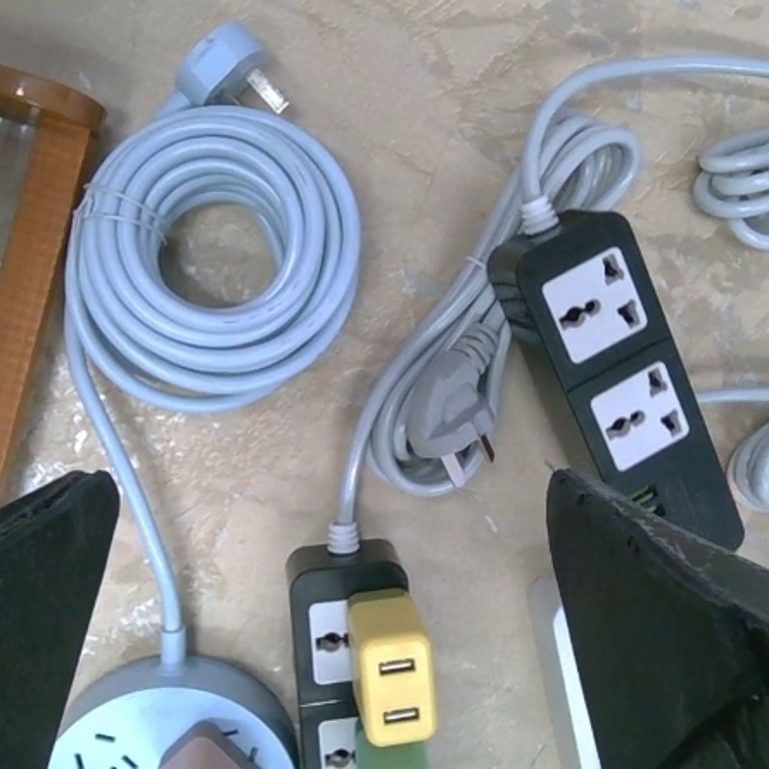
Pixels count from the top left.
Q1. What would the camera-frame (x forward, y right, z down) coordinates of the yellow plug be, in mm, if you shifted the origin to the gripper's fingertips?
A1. (121, 14, 69)

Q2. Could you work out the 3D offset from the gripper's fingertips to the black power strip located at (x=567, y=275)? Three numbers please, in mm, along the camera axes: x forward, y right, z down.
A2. (126, 82, -57)

